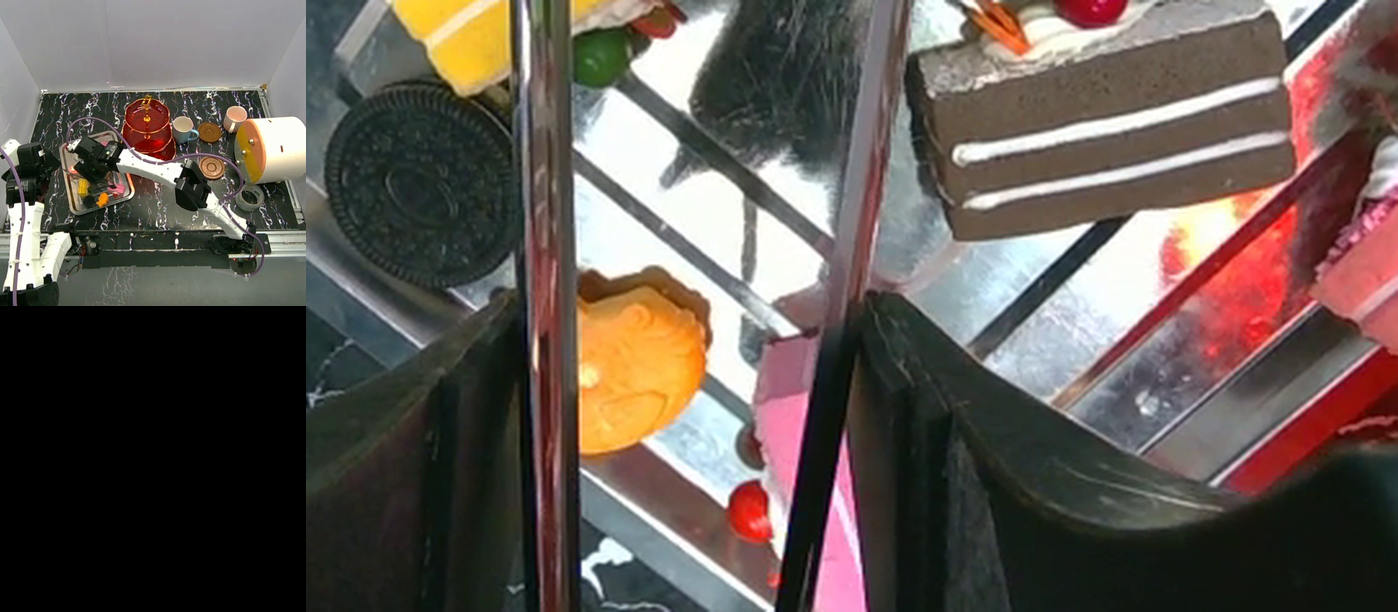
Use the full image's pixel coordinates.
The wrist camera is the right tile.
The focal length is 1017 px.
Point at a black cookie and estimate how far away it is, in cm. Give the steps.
Pixel: (418, 186)
Opposite edges: (404, 81), (439, 291)
Size in the image = √((439 - 404)² + (291 - 81)²) = 213 px
Actual size ≈ 4.7 cm
Depth = focal length · actual size / size in the image = 1017 · 4.7 / 213 = 22.4 cm
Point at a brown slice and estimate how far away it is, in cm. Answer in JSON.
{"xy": [1107, 117], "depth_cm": 18.4}
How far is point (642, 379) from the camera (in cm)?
21.9
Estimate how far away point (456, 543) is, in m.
0.10
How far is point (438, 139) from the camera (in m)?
0.21
